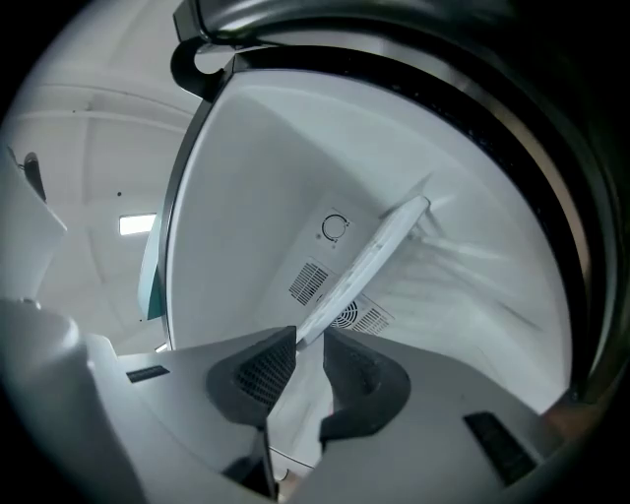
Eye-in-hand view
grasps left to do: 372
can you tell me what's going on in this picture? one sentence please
a gripper with dark ridged fingertips is reaching toward a white compartment that has a pale panel across it and vents at the back.
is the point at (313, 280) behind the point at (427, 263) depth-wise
Yes.
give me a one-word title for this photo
reaching
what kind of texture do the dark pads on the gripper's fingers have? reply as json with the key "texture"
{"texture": "ridged"}
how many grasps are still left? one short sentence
there are 372 grasps left.
